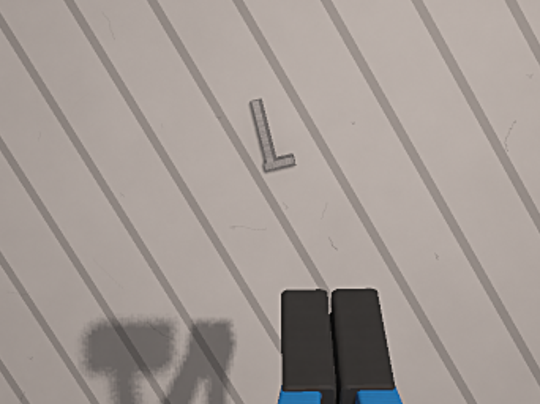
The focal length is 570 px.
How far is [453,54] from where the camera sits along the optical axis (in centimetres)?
35.0

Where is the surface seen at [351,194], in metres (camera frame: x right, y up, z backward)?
(0.054, 0.005, -0.374)

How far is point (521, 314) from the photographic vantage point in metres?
0.373

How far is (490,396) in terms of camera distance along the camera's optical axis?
38.6 centimetres

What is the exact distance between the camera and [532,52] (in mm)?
344

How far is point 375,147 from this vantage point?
0.367 metres

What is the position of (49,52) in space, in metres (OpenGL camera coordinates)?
(-0.147, 0.100, -0.385)

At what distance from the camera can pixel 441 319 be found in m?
0.381

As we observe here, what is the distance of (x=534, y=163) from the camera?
1.165 feet

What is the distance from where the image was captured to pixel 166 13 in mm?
370

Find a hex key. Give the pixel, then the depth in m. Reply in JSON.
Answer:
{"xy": [267, 141], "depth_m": 0.368}
